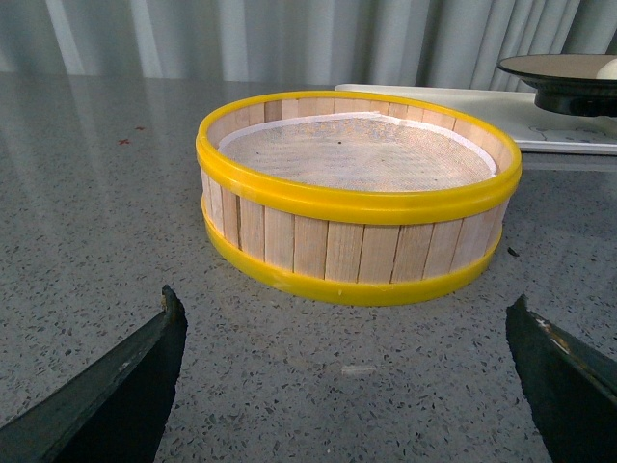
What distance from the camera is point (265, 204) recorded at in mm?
192

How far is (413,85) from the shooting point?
721 millimetres

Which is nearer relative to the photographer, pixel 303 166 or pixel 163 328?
pixel 163 328

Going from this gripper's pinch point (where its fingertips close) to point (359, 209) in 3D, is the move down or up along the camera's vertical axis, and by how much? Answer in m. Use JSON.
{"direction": "up", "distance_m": 0.034}

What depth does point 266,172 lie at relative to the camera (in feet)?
0.954

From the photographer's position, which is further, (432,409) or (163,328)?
(432,409)

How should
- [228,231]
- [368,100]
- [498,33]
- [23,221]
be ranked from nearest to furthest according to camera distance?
[228,231] → [23,221] → [368,100] → [498,33]

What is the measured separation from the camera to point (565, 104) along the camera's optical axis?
40.4 centimetres

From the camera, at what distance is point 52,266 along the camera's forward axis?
0.226 metres

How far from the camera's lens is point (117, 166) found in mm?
356

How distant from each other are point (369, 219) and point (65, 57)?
2.461ft

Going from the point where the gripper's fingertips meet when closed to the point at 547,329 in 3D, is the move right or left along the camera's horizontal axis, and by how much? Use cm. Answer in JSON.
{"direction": "right", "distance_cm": 4.5}

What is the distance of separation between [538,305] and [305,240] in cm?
14.0

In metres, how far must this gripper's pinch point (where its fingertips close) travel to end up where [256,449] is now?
0.075

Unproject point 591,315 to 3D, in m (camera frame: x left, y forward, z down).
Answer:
(-0.158, 0.212, 0.044)

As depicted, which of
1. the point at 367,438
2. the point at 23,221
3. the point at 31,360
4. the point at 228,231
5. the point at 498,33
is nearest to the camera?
the point at 367,438

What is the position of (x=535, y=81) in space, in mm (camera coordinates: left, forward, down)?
(-239, 399, -163)

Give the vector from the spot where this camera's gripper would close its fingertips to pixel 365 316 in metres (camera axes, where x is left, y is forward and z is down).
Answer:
(-0.022, 0.102, 0.021)

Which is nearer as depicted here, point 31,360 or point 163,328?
point 163,328

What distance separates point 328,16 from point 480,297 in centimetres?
59.5

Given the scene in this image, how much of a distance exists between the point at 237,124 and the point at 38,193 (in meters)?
0.168

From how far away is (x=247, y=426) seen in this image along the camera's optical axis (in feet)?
0.489

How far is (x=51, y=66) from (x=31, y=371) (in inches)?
29.64

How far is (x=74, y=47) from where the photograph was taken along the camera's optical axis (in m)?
0.666

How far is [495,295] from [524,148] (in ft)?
0.964

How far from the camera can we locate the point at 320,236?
19.1cm

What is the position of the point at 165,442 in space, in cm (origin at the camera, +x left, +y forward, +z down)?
(5.3, 14.3, 7.7)
